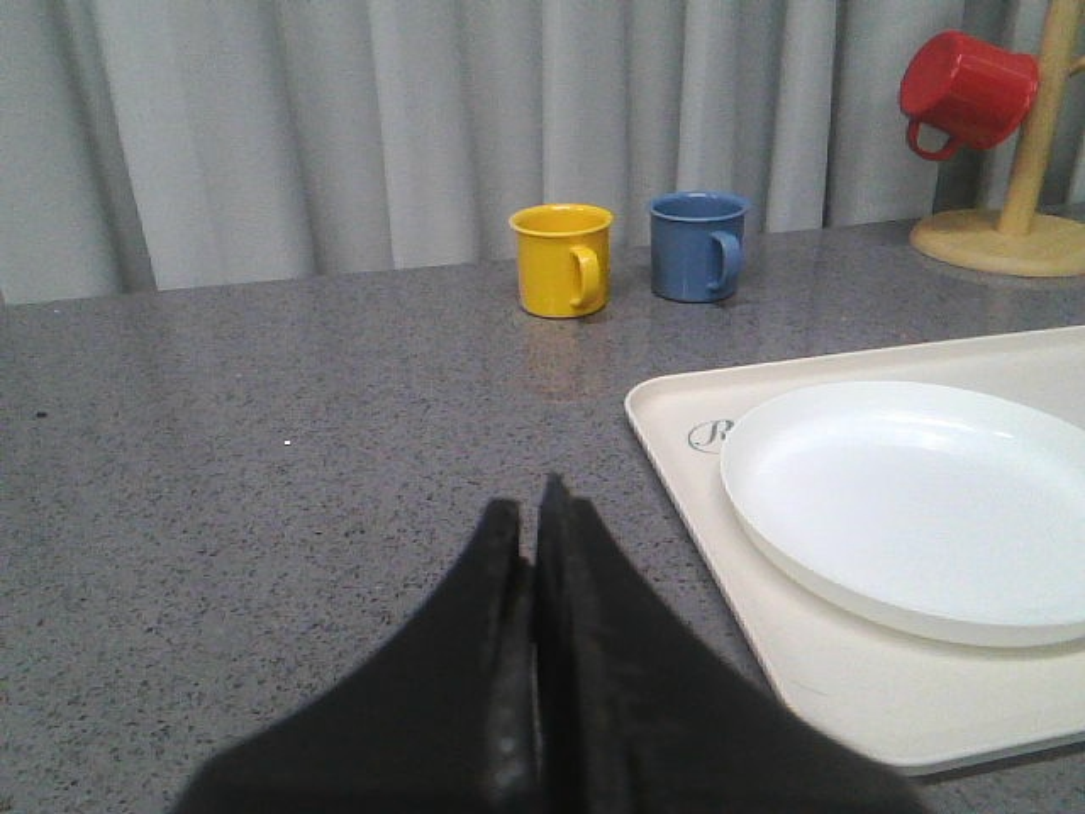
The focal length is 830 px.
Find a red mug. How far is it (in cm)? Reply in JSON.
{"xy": [970, 89], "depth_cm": 61.6}
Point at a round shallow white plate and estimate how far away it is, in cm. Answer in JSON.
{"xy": [921, 504], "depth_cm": 38.7}
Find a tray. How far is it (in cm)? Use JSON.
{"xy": [924, 704], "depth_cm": 29.0}
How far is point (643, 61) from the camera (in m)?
0.706
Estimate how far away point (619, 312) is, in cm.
62.2
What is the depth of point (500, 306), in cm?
64.3
